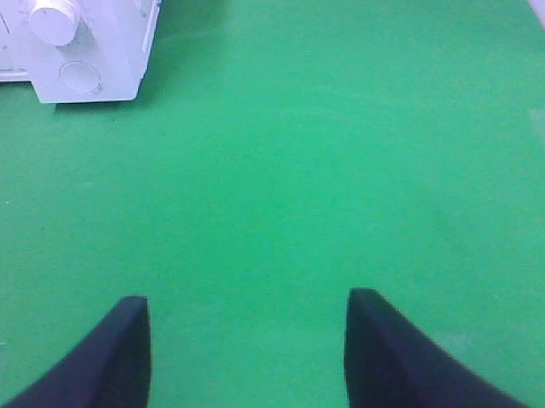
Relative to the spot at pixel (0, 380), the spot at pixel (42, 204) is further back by 92mm.
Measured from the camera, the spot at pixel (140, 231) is 452mm away.
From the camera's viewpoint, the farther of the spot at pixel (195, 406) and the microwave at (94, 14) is the microwave at (94, 14).
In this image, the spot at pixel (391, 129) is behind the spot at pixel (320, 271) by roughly 96mm.
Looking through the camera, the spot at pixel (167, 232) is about 452mm away.
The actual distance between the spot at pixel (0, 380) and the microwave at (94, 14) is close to 280mm.
